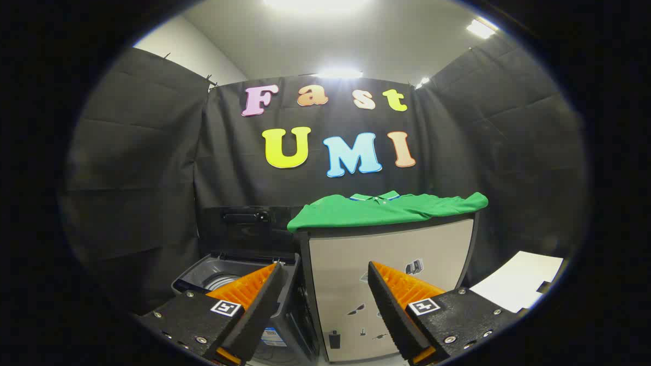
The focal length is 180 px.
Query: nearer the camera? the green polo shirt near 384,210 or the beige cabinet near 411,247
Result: the beige cabinet
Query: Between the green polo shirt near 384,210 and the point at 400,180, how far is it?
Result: 845mm
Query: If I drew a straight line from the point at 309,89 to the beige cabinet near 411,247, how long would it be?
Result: 1387mm
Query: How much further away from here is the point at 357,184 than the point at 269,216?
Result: 547mm
